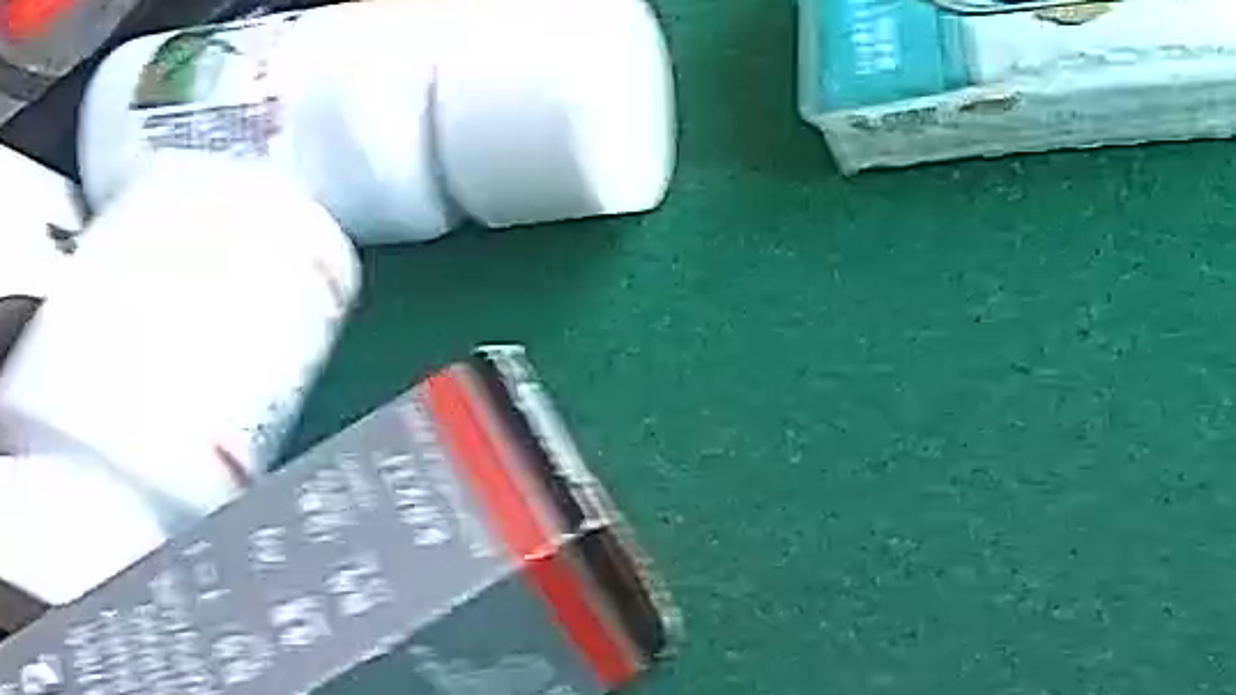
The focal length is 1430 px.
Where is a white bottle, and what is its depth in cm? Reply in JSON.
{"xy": [505, 107], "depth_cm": 17.4}
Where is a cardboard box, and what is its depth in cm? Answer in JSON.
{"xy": [401, 606], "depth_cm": 13.3}
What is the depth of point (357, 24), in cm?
18.4
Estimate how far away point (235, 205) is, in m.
0.17
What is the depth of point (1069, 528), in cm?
14.2
